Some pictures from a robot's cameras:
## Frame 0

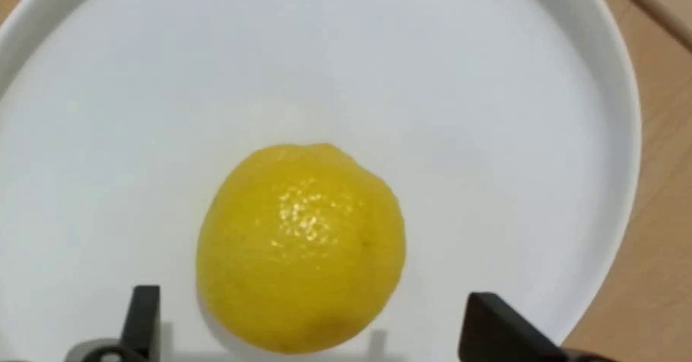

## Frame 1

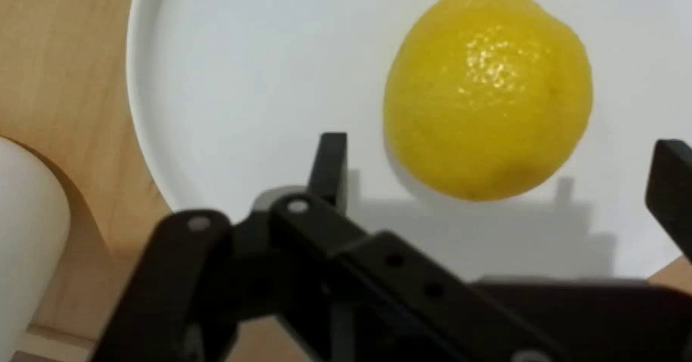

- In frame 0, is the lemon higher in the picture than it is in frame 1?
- no
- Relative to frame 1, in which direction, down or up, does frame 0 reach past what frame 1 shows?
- up
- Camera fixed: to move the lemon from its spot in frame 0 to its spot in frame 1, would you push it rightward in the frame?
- yes
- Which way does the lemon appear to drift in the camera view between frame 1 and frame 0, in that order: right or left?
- left
